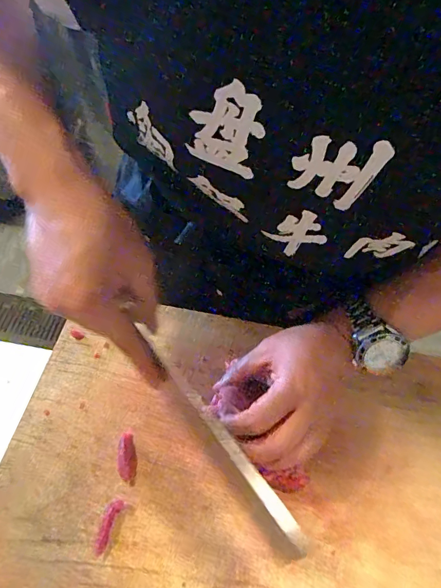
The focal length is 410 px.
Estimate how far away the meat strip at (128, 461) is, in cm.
35.1
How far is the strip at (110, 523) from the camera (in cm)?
32.2
